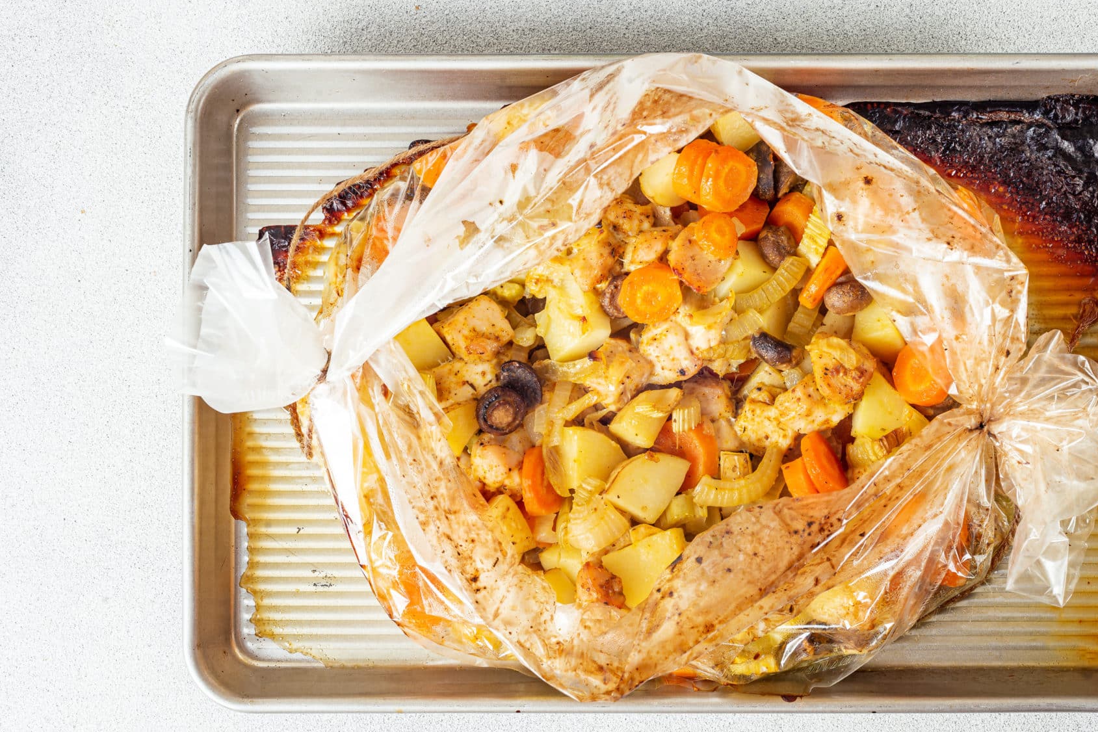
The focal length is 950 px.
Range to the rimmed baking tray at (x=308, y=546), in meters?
0.445 m
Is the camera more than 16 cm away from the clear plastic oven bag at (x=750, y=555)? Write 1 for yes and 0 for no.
1
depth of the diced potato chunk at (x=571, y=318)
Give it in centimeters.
38.4 cm
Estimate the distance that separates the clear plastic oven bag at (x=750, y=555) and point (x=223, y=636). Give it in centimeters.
25.6 cm
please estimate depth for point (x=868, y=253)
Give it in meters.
0.364 m
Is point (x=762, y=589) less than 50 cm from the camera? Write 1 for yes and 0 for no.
1
